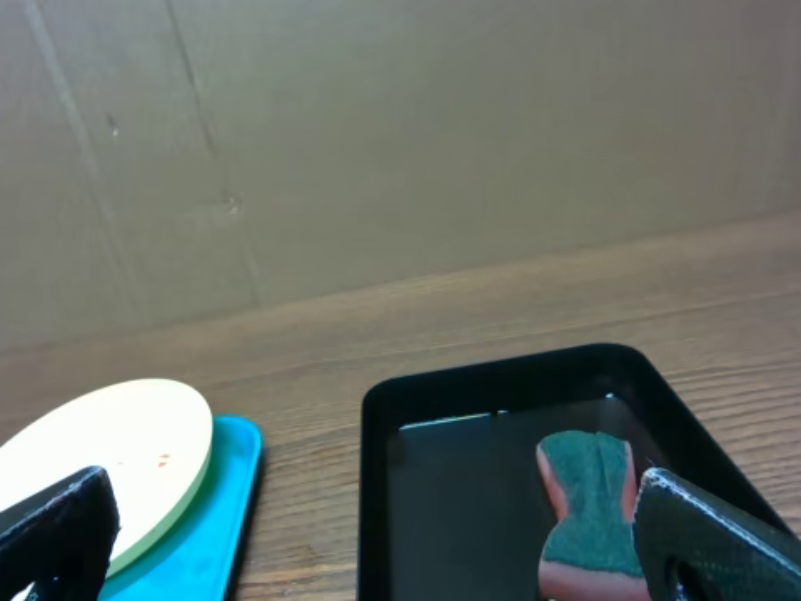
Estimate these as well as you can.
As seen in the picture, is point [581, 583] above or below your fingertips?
Below

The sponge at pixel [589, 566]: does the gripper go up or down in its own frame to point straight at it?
Down

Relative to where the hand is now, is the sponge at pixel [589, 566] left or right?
Right

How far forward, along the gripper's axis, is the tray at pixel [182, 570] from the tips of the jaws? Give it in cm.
Around 14.9 cm

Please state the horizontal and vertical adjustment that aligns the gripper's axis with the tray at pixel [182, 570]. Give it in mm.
112 mm left, then 205 mm down

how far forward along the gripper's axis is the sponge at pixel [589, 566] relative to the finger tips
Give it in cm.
Around 9.8 cm

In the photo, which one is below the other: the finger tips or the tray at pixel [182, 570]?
The tray at pixel [182, 570]

